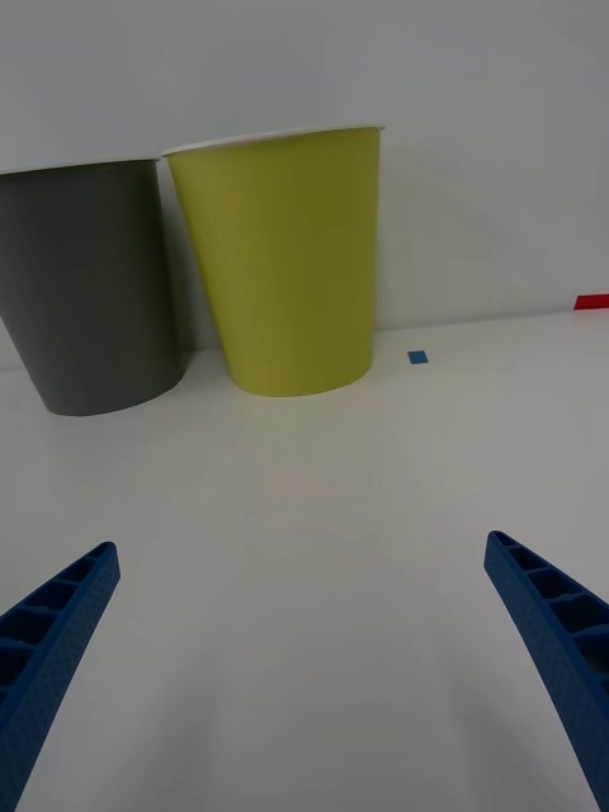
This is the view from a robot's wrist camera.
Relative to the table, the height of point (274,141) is nine inches.
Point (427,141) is eight inches above the table.
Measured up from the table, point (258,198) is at seven inches.
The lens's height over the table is eight inches.
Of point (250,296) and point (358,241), point (358,241) is higher.
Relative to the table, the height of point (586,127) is eight inches.
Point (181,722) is zero inches above the table.
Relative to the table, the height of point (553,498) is zero inches.
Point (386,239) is four inches above the table.
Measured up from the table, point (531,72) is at ten inches.
